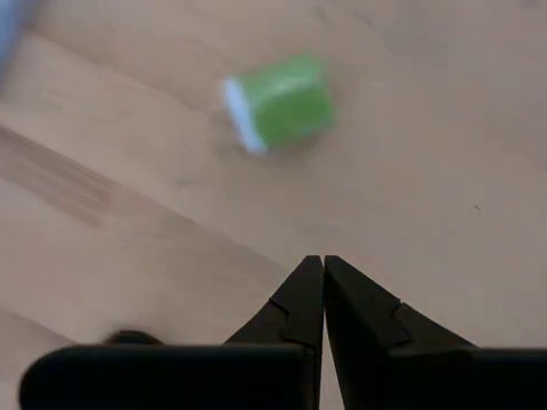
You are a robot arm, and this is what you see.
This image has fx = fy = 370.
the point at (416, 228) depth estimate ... 167 mm
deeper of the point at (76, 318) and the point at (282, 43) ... The point at (76, 318)
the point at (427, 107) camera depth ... 154 mm
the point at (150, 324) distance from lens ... 192 mm
